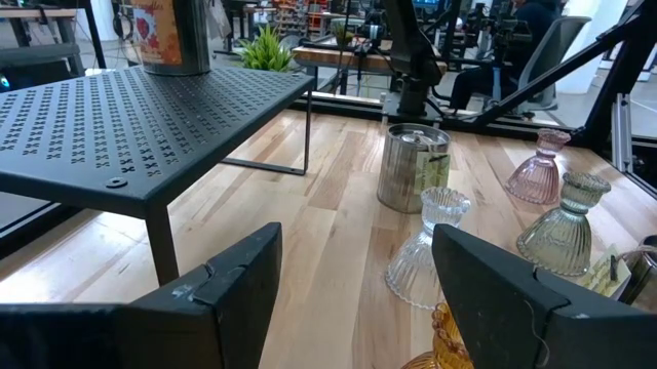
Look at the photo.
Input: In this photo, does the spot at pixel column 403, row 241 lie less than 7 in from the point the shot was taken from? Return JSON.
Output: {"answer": false}
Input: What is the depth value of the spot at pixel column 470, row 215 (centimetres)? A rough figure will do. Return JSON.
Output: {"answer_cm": 43}
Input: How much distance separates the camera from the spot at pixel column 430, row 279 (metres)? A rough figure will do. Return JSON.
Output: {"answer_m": 0.30}
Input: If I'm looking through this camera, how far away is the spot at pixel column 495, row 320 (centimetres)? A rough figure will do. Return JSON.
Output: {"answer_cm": 7}
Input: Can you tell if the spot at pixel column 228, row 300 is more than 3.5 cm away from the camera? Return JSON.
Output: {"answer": true}
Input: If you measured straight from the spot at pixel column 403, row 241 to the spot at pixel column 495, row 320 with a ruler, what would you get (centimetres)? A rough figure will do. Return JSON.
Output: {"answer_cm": 30}
